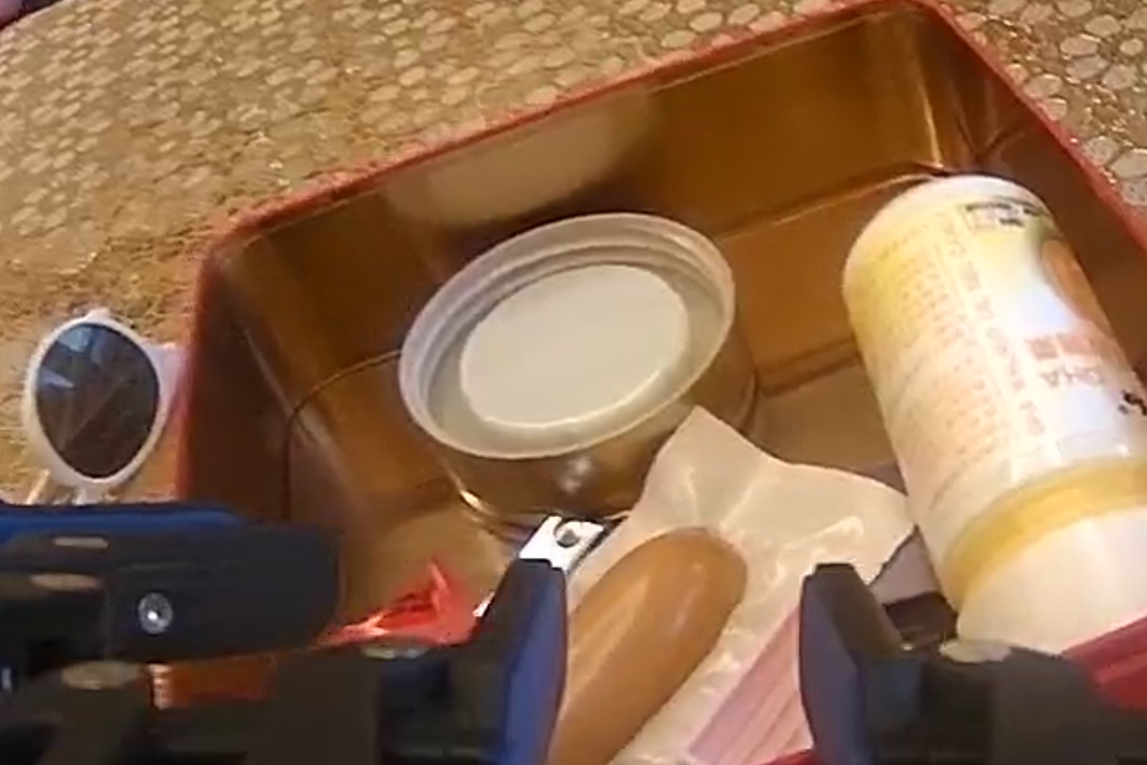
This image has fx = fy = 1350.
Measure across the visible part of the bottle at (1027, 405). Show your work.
Actual size ≈ 4.3 cm
Endpoints: (900, 469), (1124, 357)
Size in pixels = sqrt((1124 - 900)^2 + (469 - 357)^2) = 250 px
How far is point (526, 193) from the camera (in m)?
0.322
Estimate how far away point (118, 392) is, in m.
0.351
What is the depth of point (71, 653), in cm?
12.1
